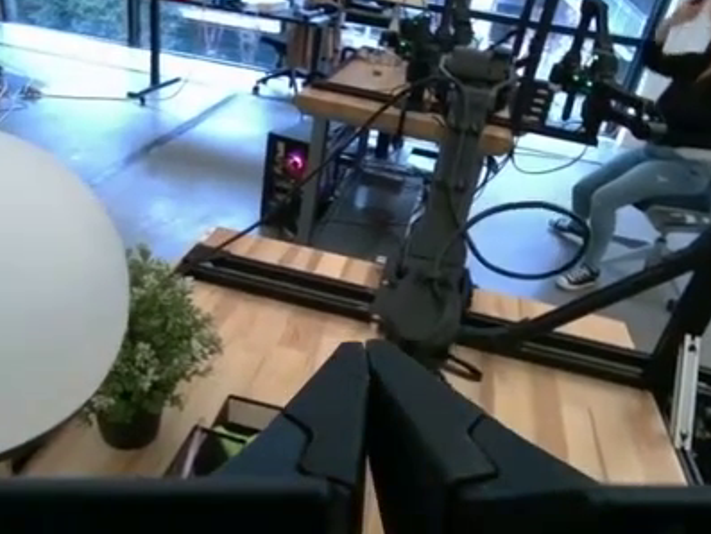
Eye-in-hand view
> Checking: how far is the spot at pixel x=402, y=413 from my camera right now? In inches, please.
about 3.1 in
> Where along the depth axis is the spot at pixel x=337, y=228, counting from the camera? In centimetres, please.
about 291.1 cm
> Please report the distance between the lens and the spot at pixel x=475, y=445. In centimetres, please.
about 6.7 cm
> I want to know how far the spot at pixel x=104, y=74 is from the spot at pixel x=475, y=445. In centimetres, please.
about 547.9 cm
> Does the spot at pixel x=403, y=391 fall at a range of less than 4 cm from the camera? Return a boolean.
false
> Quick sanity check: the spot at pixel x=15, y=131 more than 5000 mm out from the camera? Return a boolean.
false
